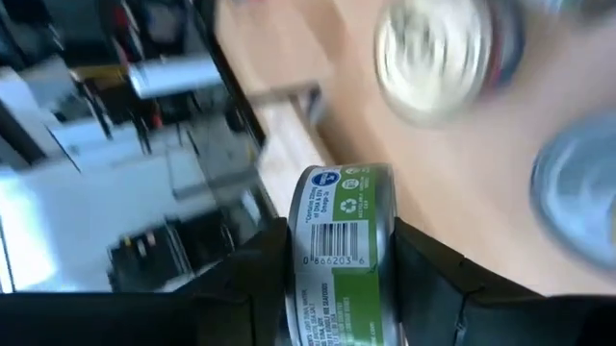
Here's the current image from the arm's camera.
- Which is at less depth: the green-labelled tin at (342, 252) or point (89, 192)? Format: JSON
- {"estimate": "green-labelled tin at (342, 252)"}
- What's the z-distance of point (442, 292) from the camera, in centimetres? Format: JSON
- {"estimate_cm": 6.7}
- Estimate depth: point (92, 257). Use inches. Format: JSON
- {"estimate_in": 123.6}
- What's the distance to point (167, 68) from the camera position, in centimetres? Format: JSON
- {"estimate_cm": 167.1}
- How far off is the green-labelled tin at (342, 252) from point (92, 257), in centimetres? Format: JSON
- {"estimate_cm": 385.8}
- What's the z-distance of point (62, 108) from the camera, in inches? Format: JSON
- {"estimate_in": 102.6}
